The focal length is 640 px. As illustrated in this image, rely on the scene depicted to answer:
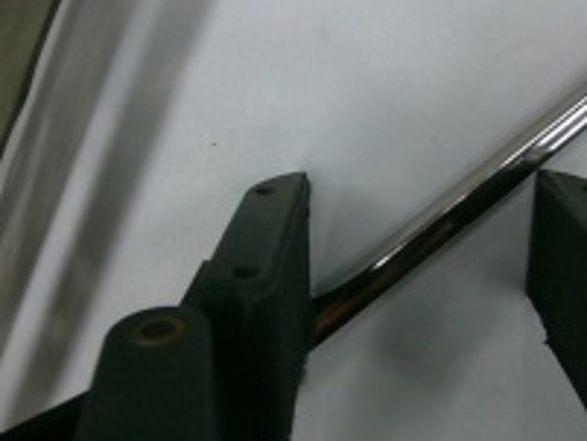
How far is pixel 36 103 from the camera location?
11.3 cm

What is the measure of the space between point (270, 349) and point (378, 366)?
0.048 m

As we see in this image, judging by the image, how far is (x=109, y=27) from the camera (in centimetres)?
10.9

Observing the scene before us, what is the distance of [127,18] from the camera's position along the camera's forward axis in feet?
0.356

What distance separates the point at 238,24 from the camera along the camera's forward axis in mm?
106

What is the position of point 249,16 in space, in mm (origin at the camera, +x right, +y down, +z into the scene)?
(-7, -34, 106)

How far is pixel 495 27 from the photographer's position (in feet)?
0.326

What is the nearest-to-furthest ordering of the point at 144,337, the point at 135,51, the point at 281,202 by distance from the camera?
the point at 144,337
the point at 281,202
the point at 135,51

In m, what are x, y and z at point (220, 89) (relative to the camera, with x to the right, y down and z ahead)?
(-0.012, -0.022, 0.109)

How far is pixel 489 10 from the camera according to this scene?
9.9 centimetres

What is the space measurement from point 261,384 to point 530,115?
6.3cm

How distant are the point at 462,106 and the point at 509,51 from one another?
0.012 metres

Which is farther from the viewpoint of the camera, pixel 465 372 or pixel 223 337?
pixel 465 372

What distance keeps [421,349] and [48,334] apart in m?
0.068

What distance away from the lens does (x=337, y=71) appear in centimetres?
10.5

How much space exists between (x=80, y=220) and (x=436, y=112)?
0.065 meters

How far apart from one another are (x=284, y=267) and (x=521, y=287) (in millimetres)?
51

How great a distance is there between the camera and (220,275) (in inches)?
2.87

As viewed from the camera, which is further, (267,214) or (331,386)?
(331,386)

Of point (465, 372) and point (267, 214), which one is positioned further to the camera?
point (465, 372)

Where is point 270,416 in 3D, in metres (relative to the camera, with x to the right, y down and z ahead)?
(-0.002, 0.022, 0.073)

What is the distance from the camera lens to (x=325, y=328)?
114mm

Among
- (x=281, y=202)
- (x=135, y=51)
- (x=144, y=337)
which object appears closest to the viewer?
(x=144, y=337)
